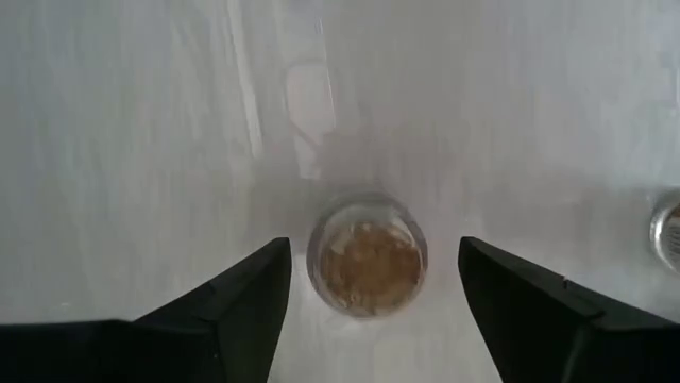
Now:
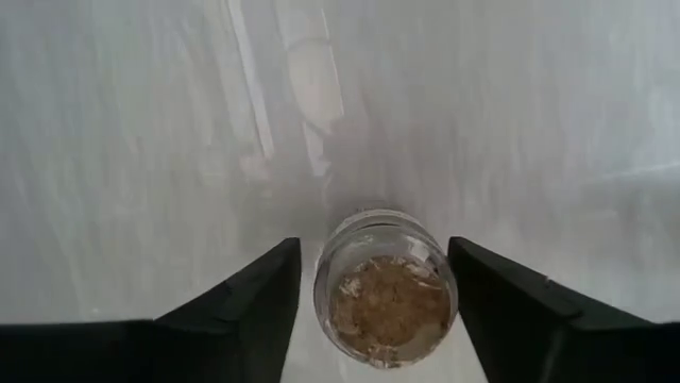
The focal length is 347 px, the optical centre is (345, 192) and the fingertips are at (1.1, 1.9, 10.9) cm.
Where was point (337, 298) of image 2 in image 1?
[327, 256]
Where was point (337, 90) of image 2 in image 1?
[330, 103]
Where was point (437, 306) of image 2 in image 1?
[409, 265]
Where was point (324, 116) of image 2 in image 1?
[315, 130]
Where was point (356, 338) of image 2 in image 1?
[341, 289]
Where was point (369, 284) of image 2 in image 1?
[354, 243]
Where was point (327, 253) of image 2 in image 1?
[319, 222]
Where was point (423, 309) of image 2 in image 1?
[397, 266]
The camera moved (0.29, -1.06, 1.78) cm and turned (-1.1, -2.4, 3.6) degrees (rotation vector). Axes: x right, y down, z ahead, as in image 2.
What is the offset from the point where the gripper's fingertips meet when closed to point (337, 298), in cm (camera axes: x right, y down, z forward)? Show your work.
In image 1: (327, 256)
Lens distortion: small
Without the rotation = (327, 256) rotated by (1.1, 2.4, -3.6) degrees = (345, 250)
Disparity in y = 250 - 298 = -48 px
Pixels from centre = 250 - 192 = 58 px
Depth = (focal length * move down - pixels from centre * move ahead) / disparity = (347 * (-1.06) - 58 * 1.78) / (-48) = (-367.82 - 103.24) / (-48) = -471.06 / (-48) = 9.8 cm
Right of the camera = (x - centre x) * depth / focal length = (337 - 345) * 9.8 / 347 = -0.2 cm
Down from the camera = (y - centre y) * depth / focal length = (298 - 192) * 9.8 / 347 = 3.0 cm
Offset = (right, down, depth) - fingertips = (-0.2, 3.0, 9.8) - (1.1, 1.9, 10.9) = (-1.3, 1.1, -1.1) cm
Between the fingers? yes
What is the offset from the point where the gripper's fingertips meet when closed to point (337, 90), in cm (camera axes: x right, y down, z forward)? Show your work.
In image 1: (330, 103)
Lens distortion: too large to triangulate
Depth by eye: about 13.8 cm
Right of the camera = (x - centre x) * depth / focal length = (337 - 345) * 13.8 / 347 = -0.3 cm
Down from the camera = (y - centre y) * depth / focal length = (90 - 192) * 13.8 / 347 = -4.1 cm
Offset = (right, down, depth) - fingertips = (-0.3, -4.1, 13.8) - (1.1, 1.9, 10.9) = (-1.4, -6.0, 2.9) cm
Between the fingers? no
